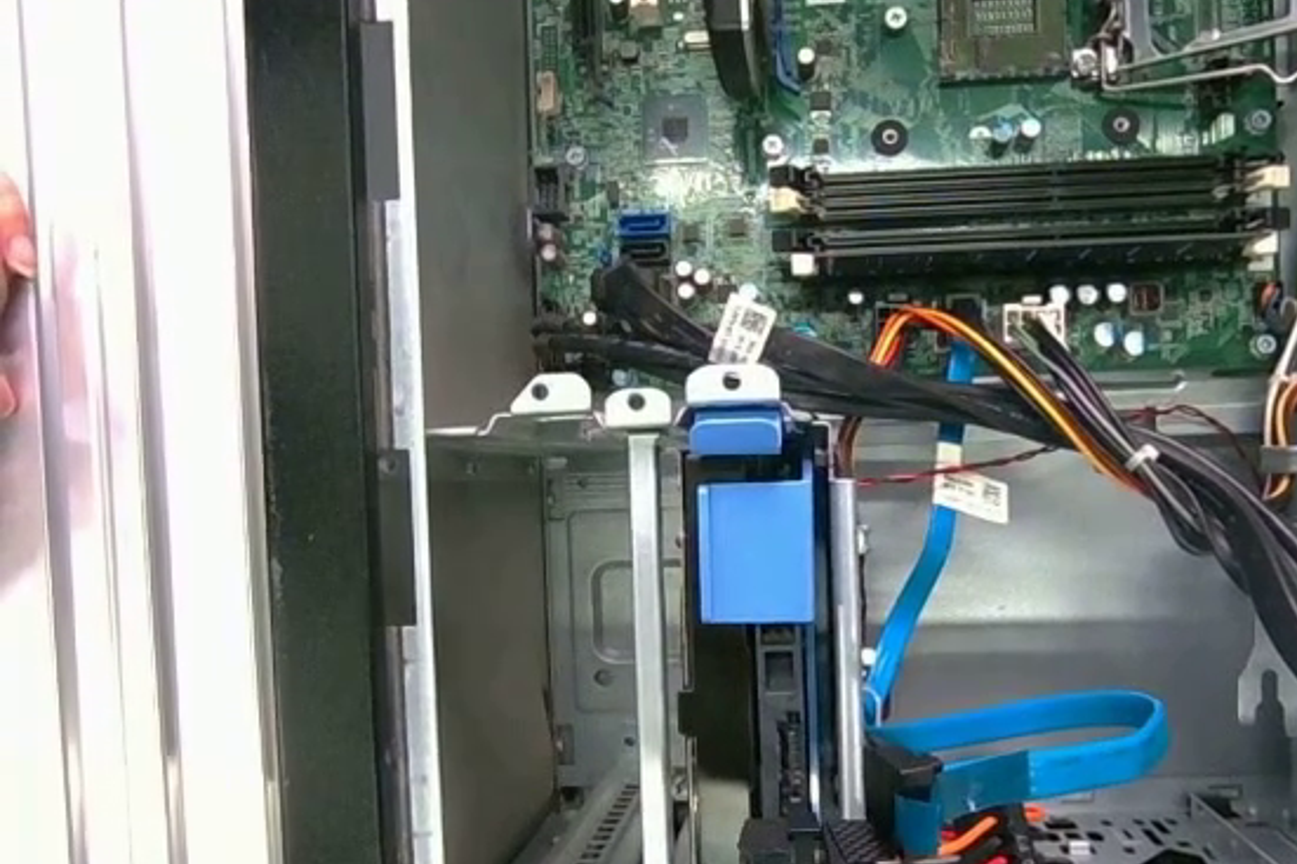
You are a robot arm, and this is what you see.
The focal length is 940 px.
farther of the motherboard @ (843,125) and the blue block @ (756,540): The motherboard
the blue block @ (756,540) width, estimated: 2.1 cm
